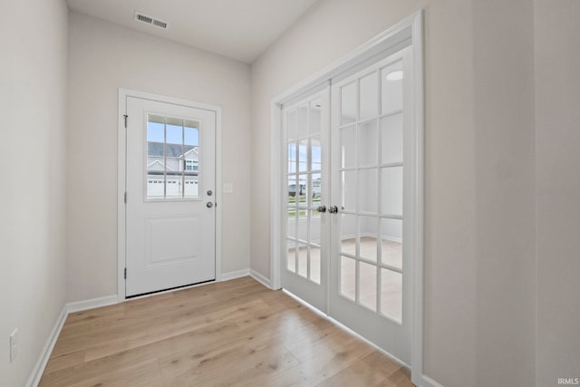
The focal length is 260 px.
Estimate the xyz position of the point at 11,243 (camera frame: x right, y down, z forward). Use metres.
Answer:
(-1.31, 0.23, 1.22)

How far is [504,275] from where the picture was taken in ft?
3.80

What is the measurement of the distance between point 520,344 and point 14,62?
2670 mm

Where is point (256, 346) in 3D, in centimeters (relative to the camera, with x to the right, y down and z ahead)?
(-24, 110, 186)

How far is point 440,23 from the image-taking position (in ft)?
4.51

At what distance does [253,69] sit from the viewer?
3359 millimetres

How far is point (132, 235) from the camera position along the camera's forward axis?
270 cm

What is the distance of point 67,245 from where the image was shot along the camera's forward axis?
2.38m

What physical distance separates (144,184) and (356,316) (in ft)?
7.96

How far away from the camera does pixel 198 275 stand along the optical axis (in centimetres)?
306

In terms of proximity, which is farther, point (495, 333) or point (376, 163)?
point (376, 163)

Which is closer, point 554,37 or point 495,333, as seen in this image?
point 554,37

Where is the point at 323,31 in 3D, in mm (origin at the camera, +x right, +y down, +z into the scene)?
(282, -1381, 2203)

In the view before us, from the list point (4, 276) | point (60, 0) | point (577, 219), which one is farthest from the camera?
point (60, 0)

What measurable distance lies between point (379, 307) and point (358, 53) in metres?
1.82

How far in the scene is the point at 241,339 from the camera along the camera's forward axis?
1.95 m

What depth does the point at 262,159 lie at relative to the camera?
10.3 feet

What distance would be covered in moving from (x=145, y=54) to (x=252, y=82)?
1220 millimetres

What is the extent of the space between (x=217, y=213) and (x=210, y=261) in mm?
583

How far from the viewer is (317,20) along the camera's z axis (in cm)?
227

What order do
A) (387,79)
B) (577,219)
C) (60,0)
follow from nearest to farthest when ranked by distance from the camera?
(577,219) → (387,79) → (60,0)

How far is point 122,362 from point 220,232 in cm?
165

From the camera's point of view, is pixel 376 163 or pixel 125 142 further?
pixel 125 142
